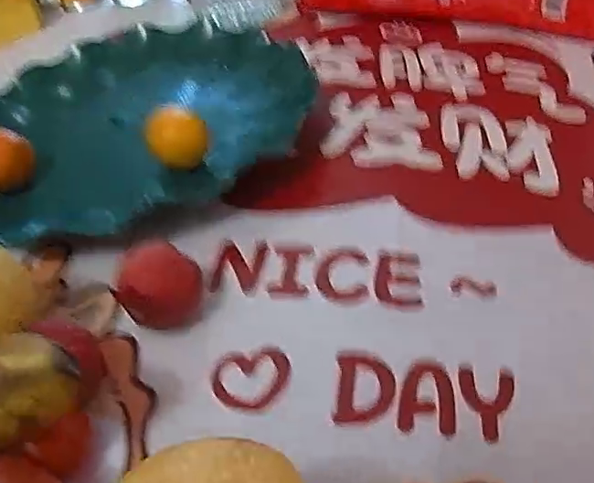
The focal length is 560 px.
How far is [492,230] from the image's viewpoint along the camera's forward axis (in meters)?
0.26

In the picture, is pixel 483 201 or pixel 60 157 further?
pixel 60 157

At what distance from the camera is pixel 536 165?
0.30m

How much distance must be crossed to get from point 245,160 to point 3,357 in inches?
5.83

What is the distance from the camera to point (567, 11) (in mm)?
435

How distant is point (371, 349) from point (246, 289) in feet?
0.20

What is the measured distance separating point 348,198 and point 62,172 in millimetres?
163

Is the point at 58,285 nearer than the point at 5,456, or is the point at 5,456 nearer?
the point at 5,456

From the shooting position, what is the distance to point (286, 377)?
20.7cm

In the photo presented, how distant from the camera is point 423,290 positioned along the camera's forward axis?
23.6cm

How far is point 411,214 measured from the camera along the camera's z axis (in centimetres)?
27.2

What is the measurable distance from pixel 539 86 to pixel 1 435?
400 mm

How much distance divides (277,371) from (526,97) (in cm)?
28.0

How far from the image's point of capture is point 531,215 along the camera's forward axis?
0.27 meters

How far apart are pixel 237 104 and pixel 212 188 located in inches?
4.27

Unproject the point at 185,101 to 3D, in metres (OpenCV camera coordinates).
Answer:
(-0.067, -0.093, 0.351)

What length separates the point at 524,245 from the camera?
10.09 inches

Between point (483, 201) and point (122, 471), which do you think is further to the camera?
point (483, 201)

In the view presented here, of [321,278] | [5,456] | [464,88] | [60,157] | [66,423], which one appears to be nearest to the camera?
[5,456]

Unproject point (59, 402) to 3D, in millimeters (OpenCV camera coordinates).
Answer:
(-69, 45, 147)

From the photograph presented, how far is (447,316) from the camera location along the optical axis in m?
0.23

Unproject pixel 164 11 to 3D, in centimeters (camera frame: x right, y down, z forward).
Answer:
(-11.9, -23.8, 51.9)

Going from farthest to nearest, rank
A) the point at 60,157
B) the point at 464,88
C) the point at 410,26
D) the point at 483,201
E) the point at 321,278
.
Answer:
the point at 410,26 → the point at 464,88 → the point at 60,157 → the point at 483,201 → the point at 321,278
